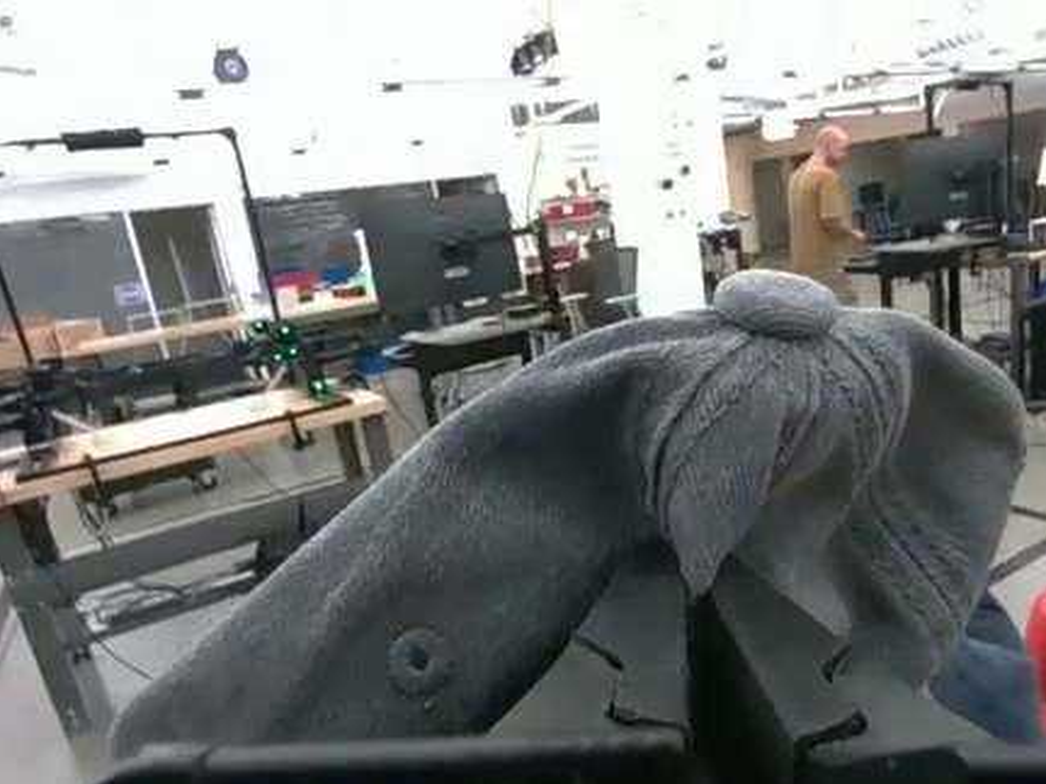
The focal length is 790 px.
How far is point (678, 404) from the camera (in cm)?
10.8
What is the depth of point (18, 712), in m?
2.634
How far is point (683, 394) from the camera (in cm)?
10.8
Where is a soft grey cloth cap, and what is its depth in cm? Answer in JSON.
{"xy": [777, 428], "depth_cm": 10.6}
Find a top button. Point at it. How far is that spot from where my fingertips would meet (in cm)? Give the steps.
Where the fingertips would meet: pixel (698, 580), depth ≈ 11.0 cm
Top button: pixel (777, 304), depth ≈ 11.2 cm
Ahead = object depth - fingertip depth = 11.2 - 11.0 = 0.2 cm
Right of the fingertips ≈ 1.2 cm
Down from the fingertips ≈ -3.9 cm
Total distance = √(ahead² + right² + down²) = √(0.2² + 1.2² + (-3.9)²) = 4.1 cm
